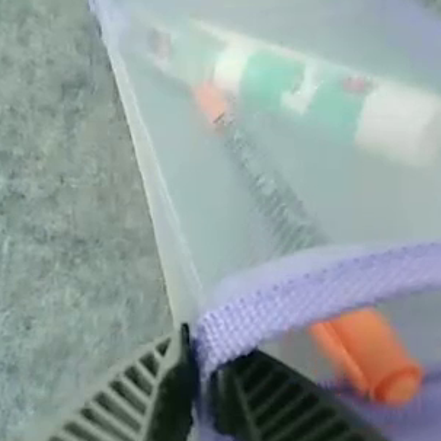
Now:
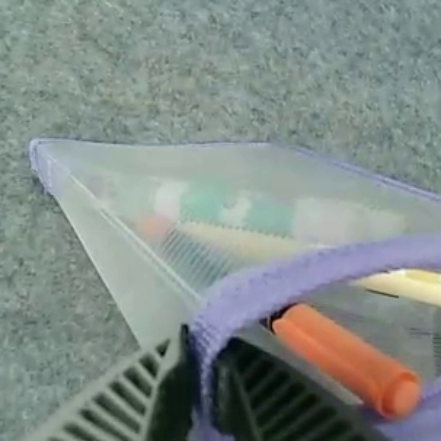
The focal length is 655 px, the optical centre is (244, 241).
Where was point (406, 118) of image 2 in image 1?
out of view
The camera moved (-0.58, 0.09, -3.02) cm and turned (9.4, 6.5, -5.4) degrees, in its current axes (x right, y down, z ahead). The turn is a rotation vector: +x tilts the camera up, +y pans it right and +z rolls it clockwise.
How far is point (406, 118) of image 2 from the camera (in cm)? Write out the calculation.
Match in image 1: out of view, so can't triangulate
Depth by eye ≈ 37.8 cm
